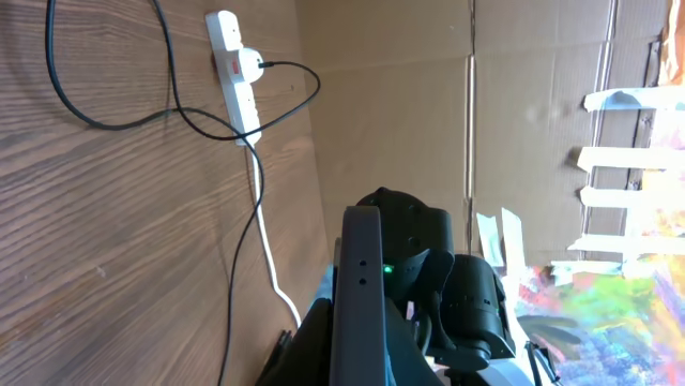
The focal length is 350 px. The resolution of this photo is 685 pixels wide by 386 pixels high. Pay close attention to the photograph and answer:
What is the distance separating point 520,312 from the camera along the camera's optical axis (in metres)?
1.077

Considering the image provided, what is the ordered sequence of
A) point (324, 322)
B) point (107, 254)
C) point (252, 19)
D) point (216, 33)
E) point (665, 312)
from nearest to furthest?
point (324, 322) < point (107, 254) < point (216, 33) < point (252, 19) < point (665, 312)

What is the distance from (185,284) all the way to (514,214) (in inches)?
34.16

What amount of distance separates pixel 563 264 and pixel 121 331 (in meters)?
1.083

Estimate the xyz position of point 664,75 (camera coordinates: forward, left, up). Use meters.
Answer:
(0.796, -0.740, 0.272)

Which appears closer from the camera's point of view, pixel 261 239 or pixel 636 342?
pixel 261 239

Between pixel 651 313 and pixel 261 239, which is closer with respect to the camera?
pixel 261 239

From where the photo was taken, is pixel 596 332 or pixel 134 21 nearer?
pixel 134 21

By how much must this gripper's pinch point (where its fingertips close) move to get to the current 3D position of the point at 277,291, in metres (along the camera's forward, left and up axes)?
(0.624, 0.135, -0.167)

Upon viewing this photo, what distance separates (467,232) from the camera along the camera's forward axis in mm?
1021

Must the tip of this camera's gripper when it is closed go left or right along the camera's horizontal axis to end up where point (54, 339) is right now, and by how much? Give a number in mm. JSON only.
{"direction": "left", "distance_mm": 240}

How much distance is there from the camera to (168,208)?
0.424 m

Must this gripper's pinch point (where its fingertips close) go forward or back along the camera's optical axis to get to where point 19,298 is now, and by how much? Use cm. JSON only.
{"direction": "forward", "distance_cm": 16.8}

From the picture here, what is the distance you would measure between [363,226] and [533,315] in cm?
119.9

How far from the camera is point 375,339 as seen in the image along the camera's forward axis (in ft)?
0.227

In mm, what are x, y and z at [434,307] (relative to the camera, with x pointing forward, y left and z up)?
(255, -66, -83)

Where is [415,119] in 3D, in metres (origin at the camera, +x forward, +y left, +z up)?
(0.943, -0.195, 0.200)

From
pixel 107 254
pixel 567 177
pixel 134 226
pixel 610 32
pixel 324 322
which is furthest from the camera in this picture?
pixel 567 177

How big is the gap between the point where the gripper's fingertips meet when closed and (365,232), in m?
0.024

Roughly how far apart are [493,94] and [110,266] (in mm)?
880

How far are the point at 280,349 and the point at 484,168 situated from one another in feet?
2.248

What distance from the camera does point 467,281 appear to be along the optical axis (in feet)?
0.912

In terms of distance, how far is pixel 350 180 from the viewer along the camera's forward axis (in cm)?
103.7

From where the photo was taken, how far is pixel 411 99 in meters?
0.929

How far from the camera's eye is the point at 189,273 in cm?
45.7

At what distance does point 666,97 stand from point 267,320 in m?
1.030

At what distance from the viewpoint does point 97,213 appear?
331mm
